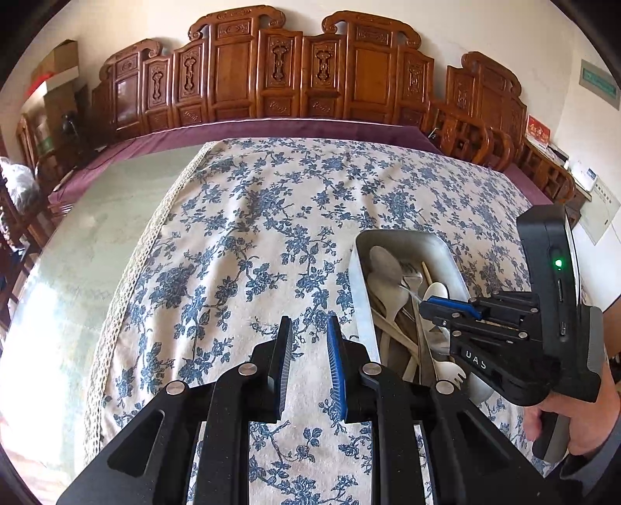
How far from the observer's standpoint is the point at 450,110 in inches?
30.75

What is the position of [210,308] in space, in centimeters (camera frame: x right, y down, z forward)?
(-11.3, 5.0, 25.2)

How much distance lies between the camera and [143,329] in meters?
0.225

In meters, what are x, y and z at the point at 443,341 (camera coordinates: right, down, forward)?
(0.149, 0.085, 0.226)

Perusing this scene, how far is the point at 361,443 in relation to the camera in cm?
17.0

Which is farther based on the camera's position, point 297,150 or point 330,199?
point 297,150

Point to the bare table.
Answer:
[77,249]

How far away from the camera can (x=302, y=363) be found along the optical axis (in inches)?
8.77

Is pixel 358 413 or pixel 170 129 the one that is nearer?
pixel 358 413

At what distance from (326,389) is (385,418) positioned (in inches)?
6.66

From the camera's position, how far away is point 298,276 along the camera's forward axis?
28.9 centimetres

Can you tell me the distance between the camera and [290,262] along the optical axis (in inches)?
11.92

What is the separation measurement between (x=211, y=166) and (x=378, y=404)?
0.508 metres

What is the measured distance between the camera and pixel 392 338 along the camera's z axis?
0.772ft

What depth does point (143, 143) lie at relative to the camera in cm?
88.9

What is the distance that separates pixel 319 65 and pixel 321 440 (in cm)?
134.1

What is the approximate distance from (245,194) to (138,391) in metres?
0.336

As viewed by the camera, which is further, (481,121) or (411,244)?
(481,121)
